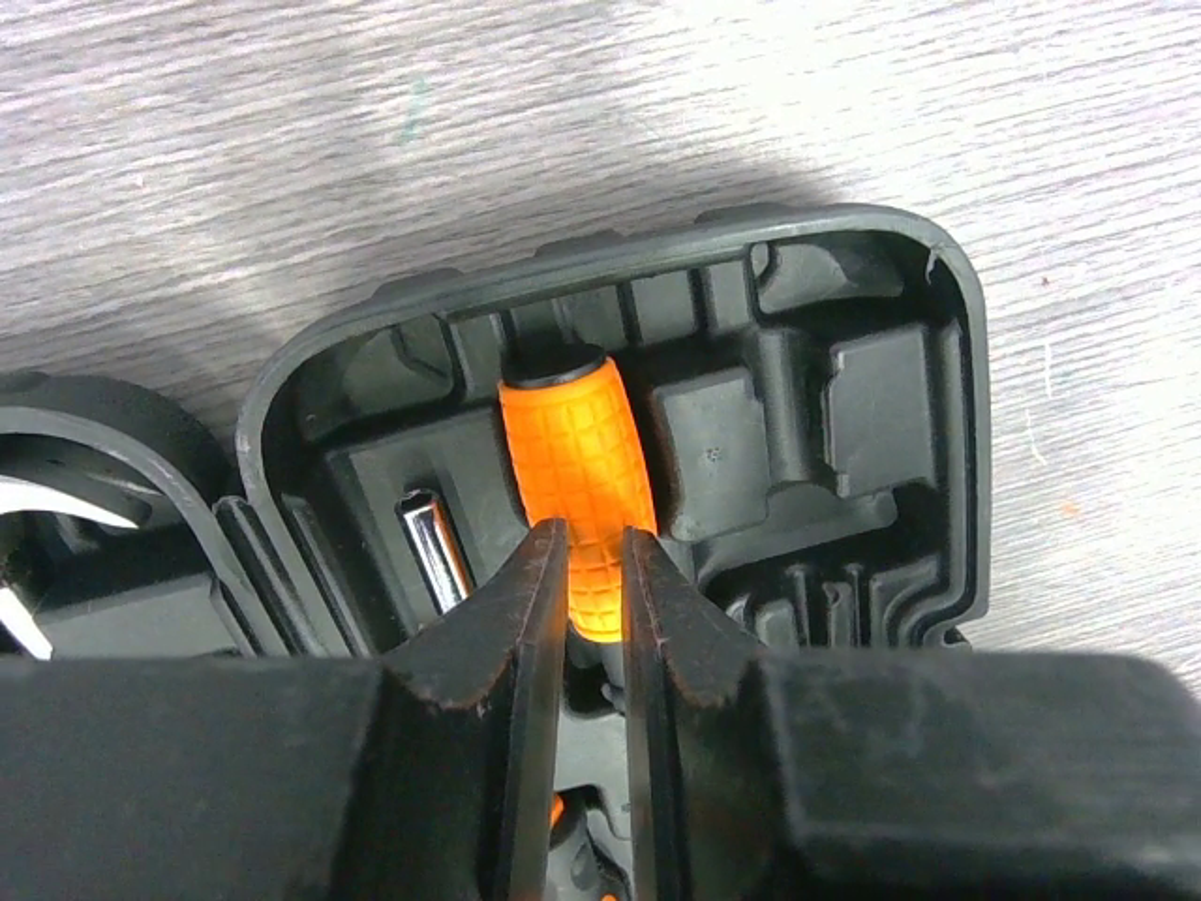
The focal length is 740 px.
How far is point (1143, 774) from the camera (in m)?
0.032
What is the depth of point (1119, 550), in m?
0.224
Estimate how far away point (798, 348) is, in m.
0.157
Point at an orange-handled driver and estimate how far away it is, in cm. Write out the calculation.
Position in the image: (565, 404)
Edges: (526, 510), (648, 480)
Apparent span = √((648 − 526)² + (510 − 480)²) = 126 px
Actual span ≈ 2.6 cm
Distance from the camera = focal length × actual span ÷ apparent span = 740 × 2.6 ÷ 126 = 15.3 cm
